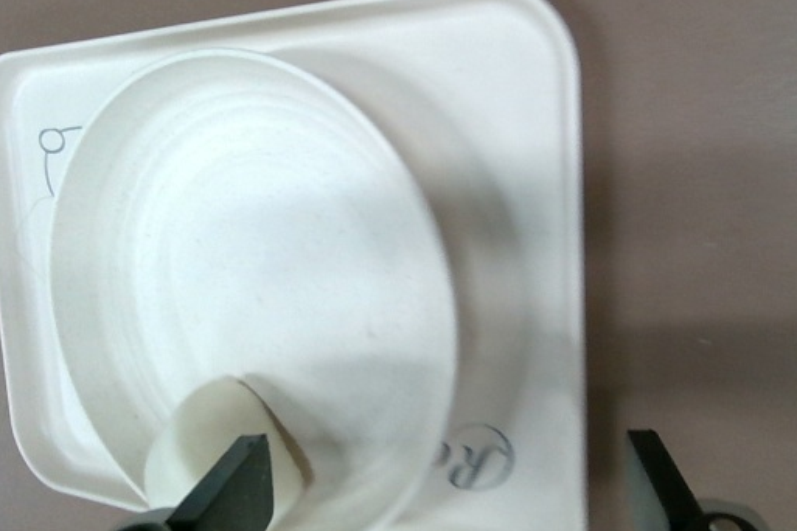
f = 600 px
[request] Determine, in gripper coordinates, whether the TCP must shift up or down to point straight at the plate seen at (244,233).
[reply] up
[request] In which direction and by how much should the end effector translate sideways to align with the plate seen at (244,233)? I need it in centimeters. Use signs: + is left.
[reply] 9.4
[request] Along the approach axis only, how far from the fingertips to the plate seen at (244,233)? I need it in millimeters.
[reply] 102
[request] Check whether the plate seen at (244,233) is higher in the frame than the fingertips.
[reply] yes
